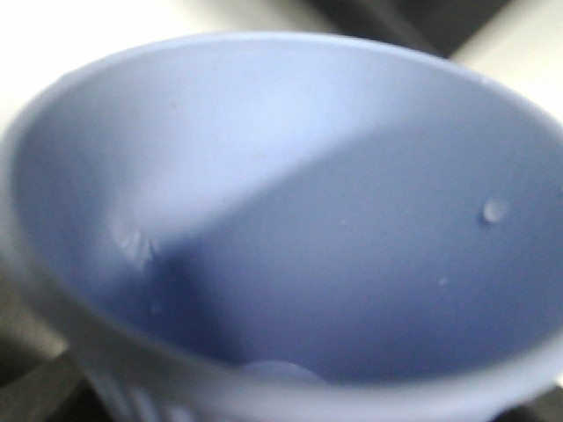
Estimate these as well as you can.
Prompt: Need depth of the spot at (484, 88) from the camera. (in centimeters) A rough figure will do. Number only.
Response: 10

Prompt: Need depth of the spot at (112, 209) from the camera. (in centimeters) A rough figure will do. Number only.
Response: 10

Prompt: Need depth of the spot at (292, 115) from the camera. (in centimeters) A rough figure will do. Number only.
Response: 12

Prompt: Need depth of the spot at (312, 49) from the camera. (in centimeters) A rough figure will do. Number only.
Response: 11

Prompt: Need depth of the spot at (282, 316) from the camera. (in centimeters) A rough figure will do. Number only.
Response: 14

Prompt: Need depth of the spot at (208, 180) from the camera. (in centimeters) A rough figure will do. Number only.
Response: 12

